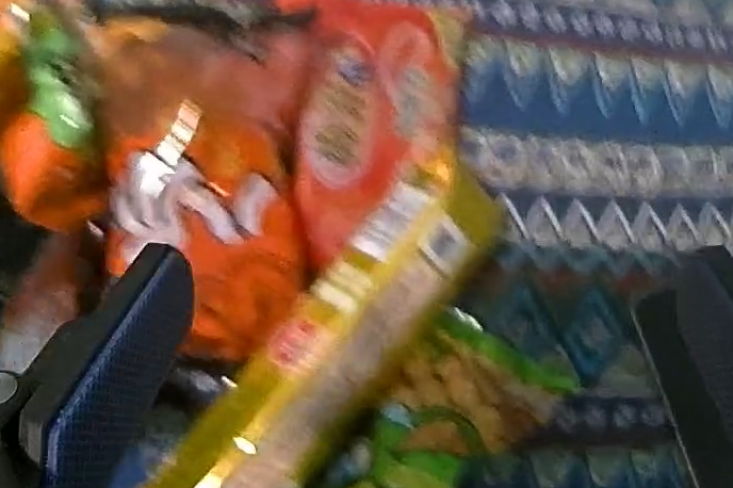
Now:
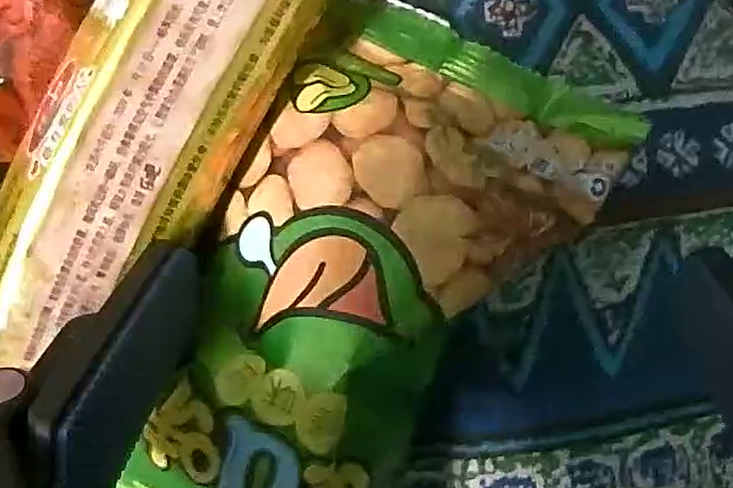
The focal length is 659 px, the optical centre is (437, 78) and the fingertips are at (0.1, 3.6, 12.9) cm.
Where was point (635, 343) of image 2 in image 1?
out of view
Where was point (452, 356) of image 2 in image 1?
out of view
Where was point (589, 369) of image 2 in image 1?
out of view
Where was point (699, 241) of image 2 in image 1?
[599, 462]
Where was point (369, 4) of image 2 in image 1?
[449, 312]
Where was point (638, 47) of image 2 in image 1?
[582, 361]
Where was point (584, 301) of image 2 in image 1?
[533, 483]
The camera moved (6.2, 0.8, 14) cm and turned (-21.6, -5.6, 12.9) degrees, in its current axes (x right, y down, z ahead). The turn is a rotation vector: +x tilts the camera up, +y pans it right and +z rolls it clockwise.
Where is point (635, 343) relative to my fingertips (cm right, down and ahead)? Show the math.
In image 1: out of view, so can't triangulate
Estimated depth: about 14.1 cm
Right of the camera: about 4.7 cm
Down from the camera: about 6.2 cm
Offset = (right, down, depth) - fingertips = (4.7, 6.2, 14.1) - (0.1, 3.6, 12.9) = (4.6, 2.6, 1.2) cm
Is that point where the fingertips would close? no
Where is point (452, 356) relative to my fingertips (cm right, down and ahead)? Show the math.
In image 1: out of view, so can't triangulate
Estimated depth: about 14.3 cm
Right of the camera: about 0.3 cm
Down from the camera: about 6.4 cm
Offset = (right, down, depth) - fingertips = (0.3, 6.4, 14.3) - (0.1, 3.6, 12.9) = (0.2, 2.8, 1.4) cm
Is that point where the fingertips would close? no
